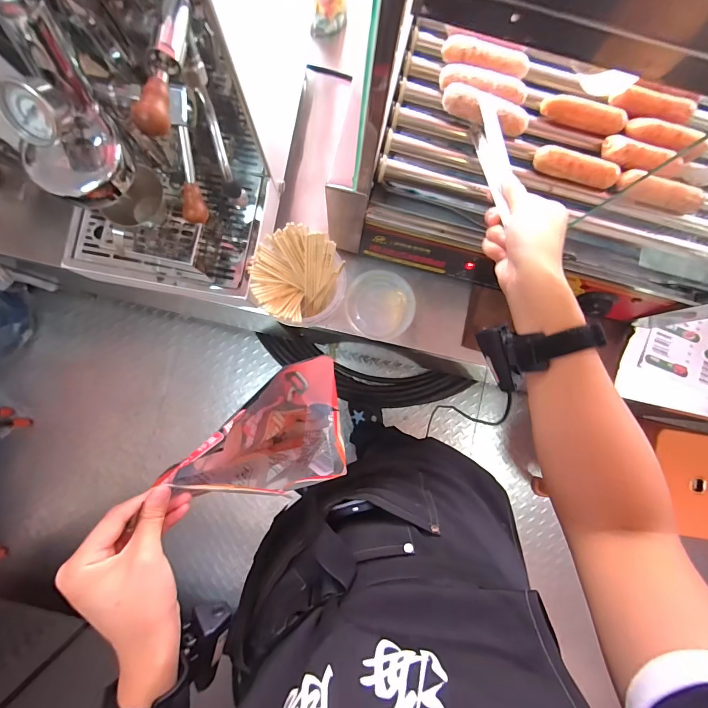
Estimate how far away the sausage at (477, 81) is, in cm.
44.7
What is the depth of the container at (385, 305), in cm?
62.3
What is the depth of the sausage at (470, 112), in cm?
44.2
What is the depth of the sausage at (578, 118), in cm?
45.4
